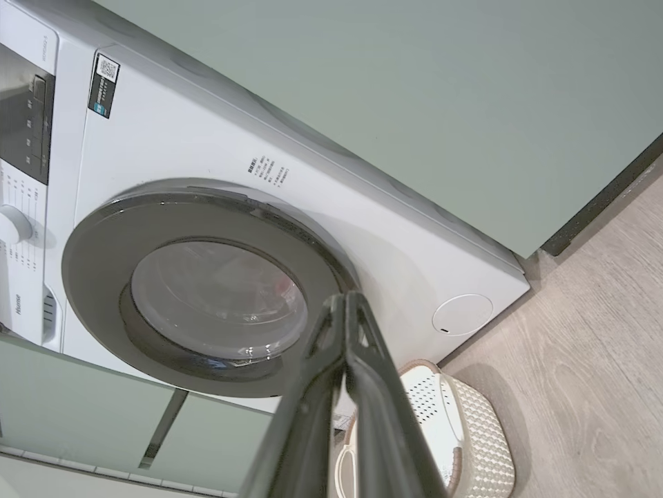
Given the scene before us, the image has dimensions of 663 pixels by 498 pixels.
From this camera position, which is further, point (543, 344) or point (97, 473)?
point (97, 473)

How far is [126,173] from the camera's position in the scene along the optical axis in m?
0.448

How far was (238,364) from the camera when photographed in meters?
0.681

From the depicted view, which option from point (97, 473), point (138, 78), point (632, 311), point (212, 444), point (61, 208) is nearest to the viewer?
point (138, 78)

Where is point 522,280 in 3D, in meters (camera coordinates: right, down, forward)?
(0.329, 0.055, 0.567)

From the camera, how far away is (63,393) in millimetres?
748

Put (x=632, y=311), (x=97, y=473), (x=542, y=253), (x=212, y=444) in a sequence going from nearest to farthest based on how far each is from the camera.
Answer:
(x=632, y=311) < (x=542, y=253) < (x=212, y=444) < (x=97, y=473)

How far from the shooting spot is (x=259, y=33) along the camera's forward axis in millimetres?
352

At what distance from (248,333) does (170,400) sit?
286 millimetres

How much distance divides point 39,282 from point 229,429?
21.57 inches

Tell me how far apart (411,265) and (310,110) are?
0.913ft

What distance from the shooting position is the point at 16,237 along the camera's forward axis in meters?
0.505

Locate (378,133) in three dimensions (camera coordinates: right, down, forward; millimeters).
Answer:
(58, -142, 414)

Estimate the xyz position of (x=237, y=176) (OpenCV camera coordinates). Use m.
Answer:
(-0.121, -0.092, 0.438)

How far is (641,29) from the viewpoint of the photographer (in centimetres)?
34.8

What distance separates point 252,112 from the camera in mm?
413

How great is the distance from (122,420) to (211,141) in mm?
780

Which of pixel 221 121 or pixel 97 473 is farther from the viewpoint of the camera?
pixel 97 473

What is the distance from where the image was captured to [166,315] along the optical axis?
62.2 cm

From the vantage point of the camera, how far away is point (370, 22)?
346 millimetres

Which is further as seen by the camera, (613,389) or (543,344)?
(543,344)

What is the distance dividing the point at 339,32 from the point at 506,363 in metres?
0.576

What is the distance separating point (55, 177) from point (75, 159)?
4.9 cm
